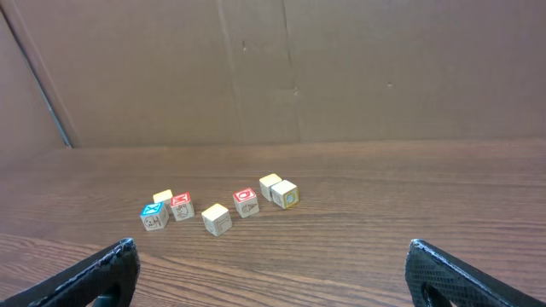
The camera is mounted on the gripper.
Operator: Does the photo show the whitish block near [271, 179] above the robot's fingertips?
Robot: Yes
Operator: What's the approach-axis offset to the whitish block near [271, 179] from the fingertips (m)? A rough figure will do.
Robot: Approx. 0.33 metres
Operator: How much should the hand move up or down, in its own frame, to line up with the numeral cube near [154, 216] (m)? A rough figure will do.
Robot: Down by 0.19 metres
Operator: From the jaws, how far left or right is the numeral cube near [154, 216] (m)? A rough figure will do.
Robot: Left by 0.18 metres
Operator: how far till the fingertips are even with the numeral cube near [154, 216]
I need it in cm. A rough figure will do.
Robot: Approx. 27 centimetres
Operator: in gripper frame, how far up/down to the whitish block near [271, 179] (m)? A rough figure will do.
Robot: Down by 0.16 metres
